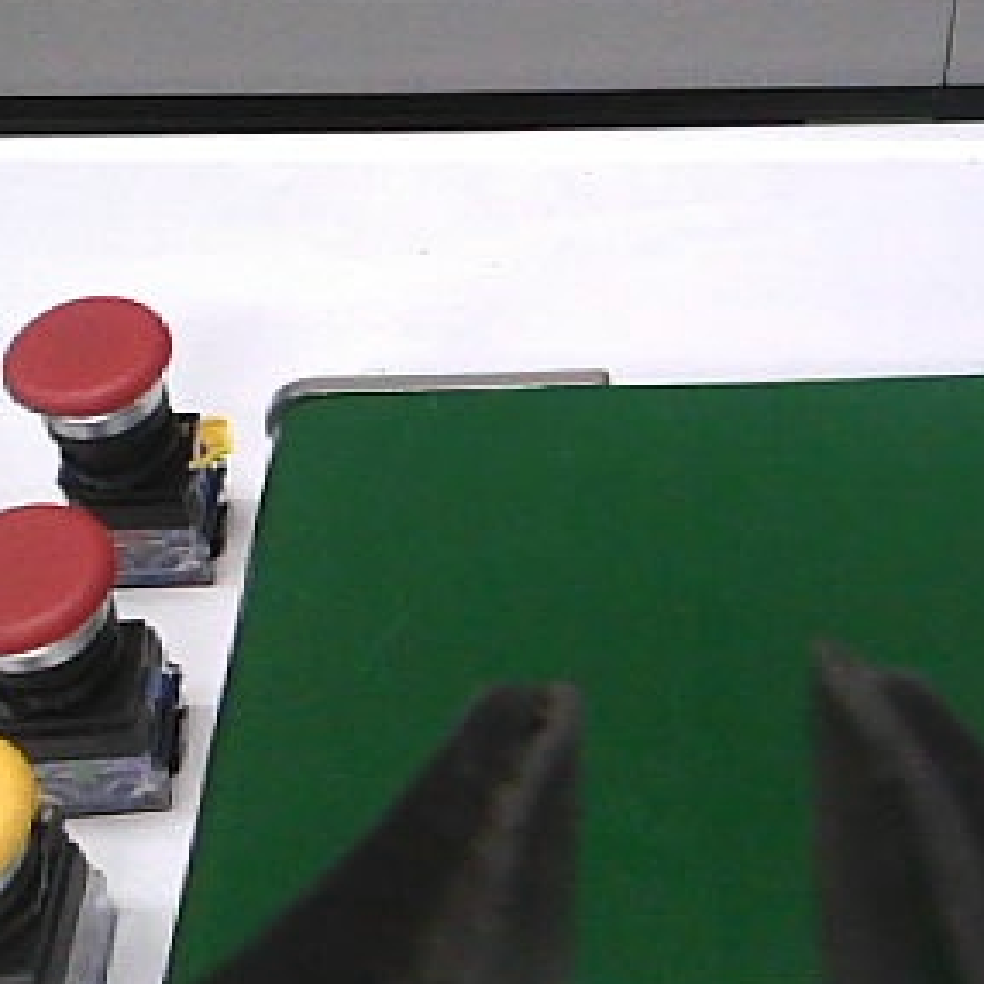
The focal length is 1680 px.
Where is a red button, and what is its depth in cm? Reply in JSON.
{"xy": [84, 356], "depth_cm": 39.4}
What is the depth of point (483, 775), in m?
0.098
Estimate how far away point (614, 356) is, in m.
0.496
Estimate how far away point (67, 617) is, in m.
0.344
